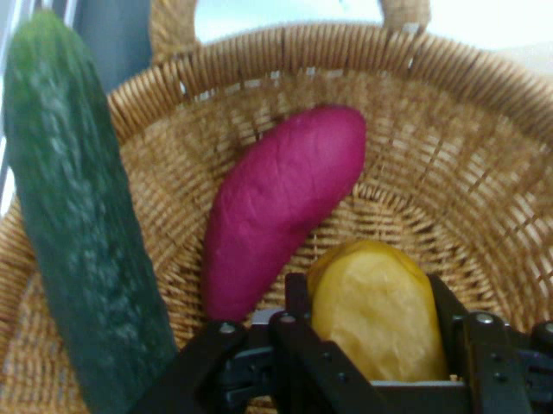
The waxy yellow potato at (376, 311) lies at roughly 5.9 in from the camera.
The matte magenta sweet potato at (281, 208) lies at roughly 8.7 in from the camera.
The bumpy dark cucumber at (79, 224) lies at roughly 7.0 in from the camera.
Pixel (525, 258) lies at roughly 8.9 in from the camera.
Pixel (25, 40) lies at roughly 7.2 in from the camera.
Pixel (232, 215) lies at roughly 8.9 in from the camera.
